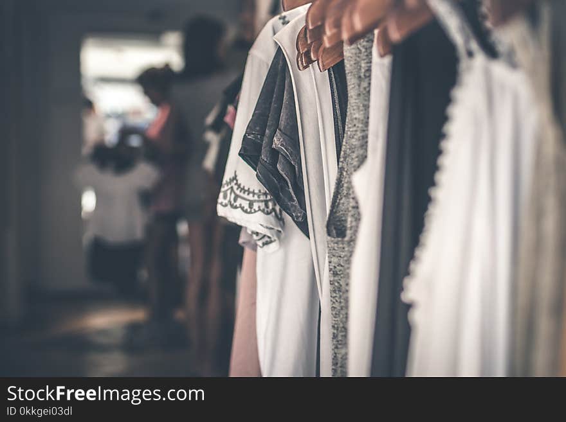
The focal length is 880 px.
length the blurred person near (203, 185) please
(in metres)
About 1.60m
